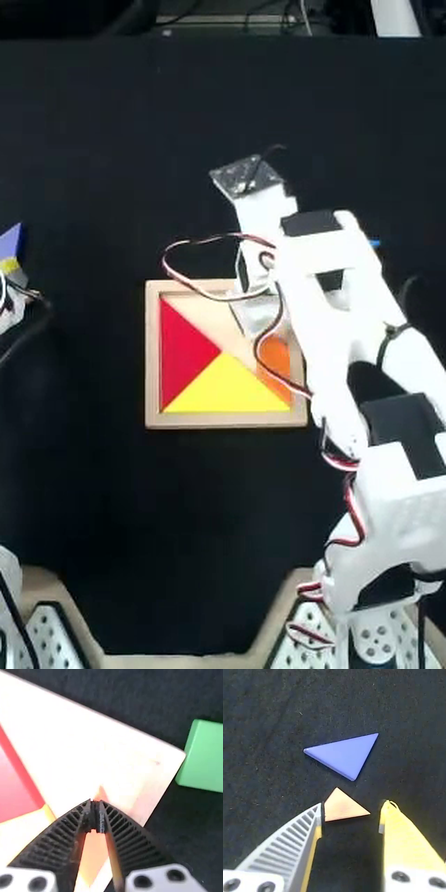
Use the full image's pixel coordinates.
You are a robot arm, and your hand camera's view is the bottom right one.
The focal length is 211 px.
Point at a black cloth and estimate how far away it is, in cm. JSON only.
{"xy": [247, 724], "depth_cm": 17.0}
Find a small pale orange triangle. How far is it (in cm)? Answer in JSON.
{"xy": [343, 807], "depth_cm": 17.5}
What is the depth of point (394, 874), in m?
0.07
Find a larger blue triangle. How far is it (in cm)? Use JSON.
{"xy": [343, 755], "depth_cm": 17.8}
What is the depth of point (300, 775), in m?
0.17
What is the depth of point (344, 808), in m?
0.17
